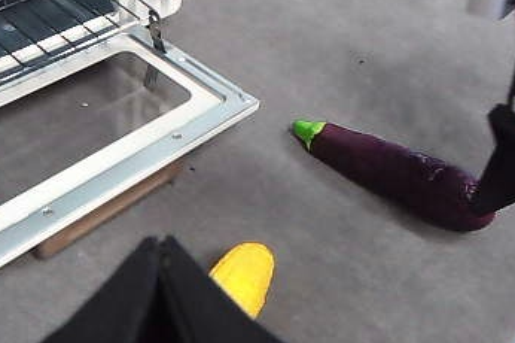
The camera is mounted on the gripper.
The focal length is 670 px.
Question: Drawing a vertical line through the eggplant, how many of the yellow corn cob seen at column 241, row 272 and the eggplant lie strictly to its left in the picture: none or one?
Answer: One

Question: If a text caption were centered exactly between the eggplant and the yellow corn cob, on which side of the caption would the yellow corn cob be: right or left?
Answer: Left

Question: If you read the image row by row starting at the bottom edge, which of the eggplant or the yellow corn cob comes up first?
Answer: The yellow corn cob

